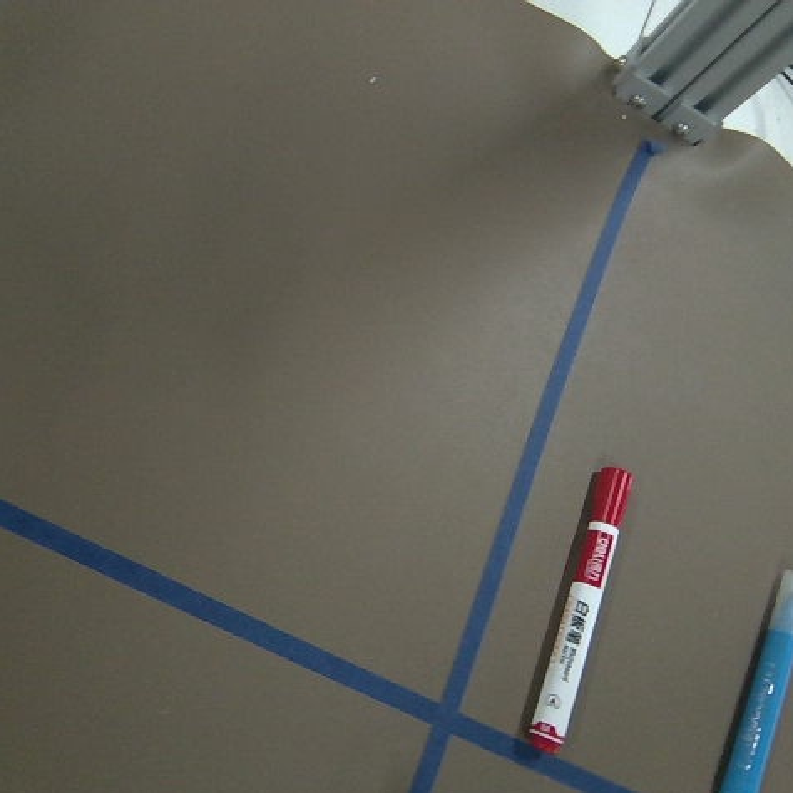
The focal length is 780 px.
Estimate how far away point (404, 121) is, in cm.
43.1
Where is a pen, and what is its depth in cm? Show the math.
Location: (613, 484)
Endpoints: (543, 750), (618, 469)
Size in the image = sqrt((618 - 543)^2 + (750 - 469)^2) = 291 px
Actual size: about 14.3 cm
Depth = focal length * actual size / size in the image = 780 * 14.3 / 291 = 38.3 cm
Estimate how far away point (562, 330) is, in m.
0.428
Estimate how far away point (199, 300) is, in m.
0.372
